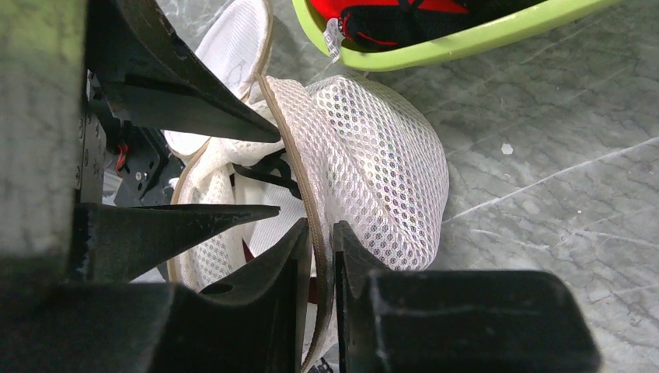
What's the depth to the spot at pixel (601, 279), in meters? 0.195 meters
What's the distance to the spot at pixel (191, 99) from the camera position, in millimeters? 124 millimeters
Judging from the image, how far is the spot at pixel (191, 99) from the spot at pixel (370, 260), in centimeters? 8.7 centimeters
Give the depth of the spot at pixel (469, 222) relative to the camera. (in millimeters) 231 millimeters
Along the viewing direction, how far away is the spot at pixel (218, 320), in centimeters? 4.4 centimeters
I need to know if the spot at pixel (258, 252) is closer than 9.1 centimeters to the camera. nope
